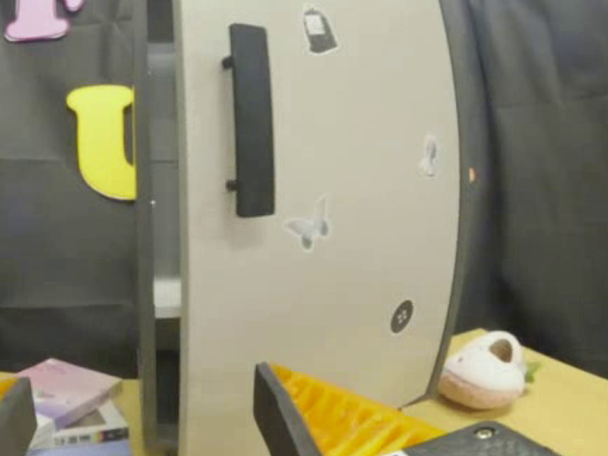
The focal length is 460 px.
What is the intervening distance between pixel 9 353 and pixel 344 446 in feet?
3.841

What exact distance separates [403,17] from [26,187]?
3.233 ft

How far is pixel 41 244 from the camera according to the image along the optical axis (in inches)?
38.69

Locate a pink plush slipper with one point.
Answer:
(483, 370)

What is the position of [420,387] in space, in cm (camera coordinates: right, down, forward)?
(16.9, 23.7, 55.2)

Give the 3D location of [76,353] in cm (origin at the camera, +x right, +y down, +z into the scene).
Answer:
(-54.6, 39.7, 102.5)

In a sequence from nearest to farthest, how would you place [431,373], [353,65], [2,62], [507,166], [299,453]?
1. [299,453]
2. [353,65]
3. [431,373]
4. [2,62]
5. [507,166]

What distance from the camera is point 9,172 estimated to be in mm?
947

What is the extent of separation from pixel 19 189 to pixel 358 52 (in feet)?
3.169

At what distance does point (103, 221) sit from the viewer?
1046 mm

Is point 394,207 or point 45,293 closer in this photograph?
point 394,207

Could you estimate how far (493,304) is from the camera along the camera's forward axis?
1.522m

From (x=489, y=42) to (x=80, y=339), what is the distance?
6.245 ft

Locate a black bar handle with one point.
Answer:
(251,120)

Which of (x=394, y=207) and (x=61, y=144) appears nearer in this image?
(x=394, y=207)

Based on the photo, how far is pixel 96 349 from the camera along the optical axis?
1.043 m

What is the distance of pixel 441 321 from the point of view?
1.784ft

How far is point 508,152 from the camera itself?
1545mm

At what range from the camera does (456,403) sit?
79.5 cm
